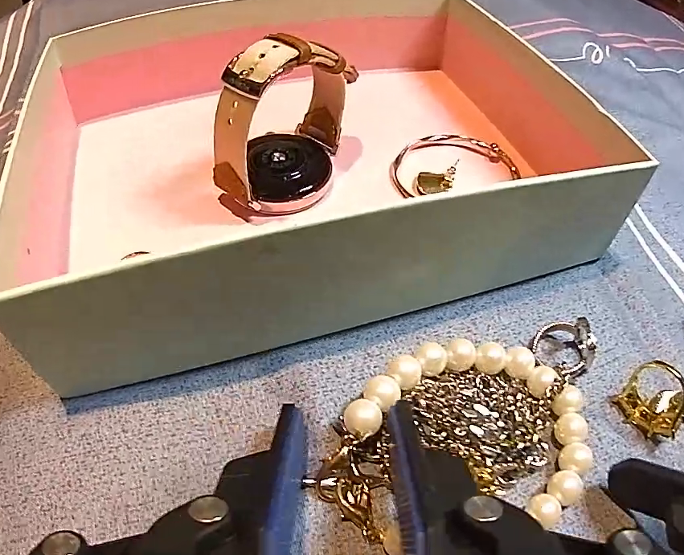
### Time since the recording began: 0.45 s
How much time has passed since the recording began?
0.45 s

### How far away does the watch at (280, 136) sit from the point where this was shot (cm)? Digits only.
19.3

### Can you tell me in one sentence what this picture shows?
A watch and some jewelry sit in and around an open box on a fabric surface, with dark gripper fingers at the bottom of the view.

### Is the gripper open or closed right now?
It's open.

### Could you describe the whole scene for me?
A shallow, pale box with a pink interior rests on a grayish-blue cloth, holding a watch with a tan and brown strap, a bangle and a small piece of jewelry. In front of it lie a string of pearl-like beads, a pile of shiny metallic chain and a couple of rings. Dark gripper parts reach in from the bottom edge.

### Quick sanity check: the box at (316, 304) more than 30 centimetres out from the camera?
No.

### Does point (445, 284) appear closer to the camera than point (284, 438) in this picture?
No.

